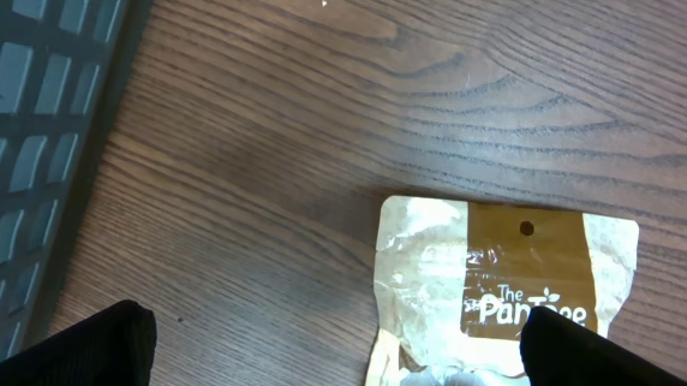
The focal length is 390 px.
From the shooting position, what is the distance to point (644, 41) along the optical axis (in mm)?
215

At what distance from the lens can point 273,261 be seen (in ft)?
0.797

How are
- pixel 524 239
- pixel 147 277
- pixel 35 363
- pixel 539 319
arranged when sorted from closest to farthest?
pixel 35 363, pixel 539 319, pixel 524 239, pixel 147 277

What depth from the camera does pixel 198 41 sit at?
228mm

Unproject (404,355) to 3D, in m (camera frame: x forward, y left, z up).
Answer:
(0.239, -0.037, -0.098)

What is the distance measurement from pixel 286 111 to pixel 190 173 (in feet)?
0.234

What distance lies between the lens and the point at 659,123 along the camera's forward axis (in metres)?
0.220

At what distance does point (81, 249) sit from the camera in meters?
0.249

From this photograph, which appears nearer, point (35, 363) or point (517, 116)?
point (35, 363)

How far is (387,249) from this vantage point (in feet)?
0.628

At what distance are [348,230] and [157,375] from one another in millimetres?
163

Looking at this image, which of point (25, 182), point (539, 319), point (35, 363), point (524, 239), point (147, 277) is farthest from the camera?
point (147, 277)

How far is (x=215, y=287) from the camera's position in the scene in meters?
0.247

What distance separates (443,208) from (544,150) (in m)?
0.079

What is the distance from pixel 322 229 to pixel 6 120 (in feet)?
0.517

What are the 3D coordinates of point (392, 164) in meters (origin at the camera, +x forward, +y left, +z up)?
(0.231, -0.028, 0.017)

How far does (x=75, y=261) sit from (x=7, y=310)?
5.9 cm

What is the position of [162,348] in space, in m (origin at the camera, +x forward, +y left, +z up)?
(0.255, 0.120, -0.103)

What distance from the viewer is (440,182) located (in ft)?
0.757

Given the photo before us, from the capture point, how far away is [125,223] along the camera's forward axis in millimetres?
245

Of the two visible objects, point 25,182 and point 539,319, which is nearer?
point 539,319

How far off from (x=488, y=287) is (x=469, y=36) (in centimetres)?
13.7
